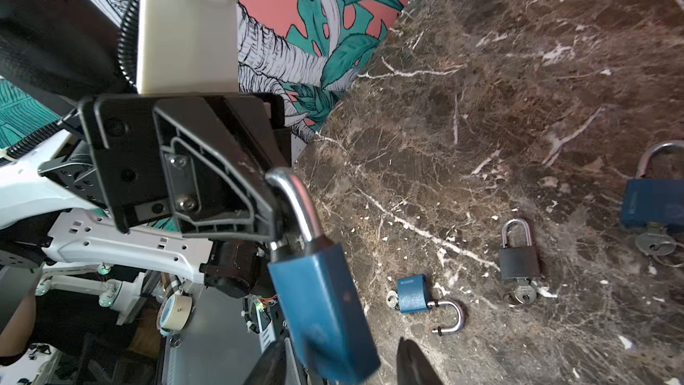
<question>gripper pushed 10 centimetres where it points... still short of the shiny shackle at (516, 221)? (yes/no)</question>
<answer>yes</answer>
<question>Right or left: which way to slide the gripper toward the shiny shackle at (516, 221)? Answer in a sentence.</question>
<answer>To line up with the shiny shackle at (516, 221), the gripper must shift right.</answer>
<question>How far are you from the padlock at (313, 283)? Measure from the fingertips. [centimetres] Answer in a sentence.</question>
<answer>The gap between the jaw tips and the padlock at (313, 283) is about 2.8 centimetres.</answer>
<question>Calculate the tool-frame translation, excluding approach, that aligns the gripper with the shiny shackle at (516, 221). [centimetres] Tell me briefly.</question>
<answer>You'd move 18.5 centimetres right and 5.7 centimetres down.</answer>
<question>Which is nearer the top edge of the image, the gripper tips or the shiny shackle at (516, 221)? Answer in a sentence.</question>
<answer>The shiny shackle at (516, 221) is closer to the top edge than the gripper tips.</answer>
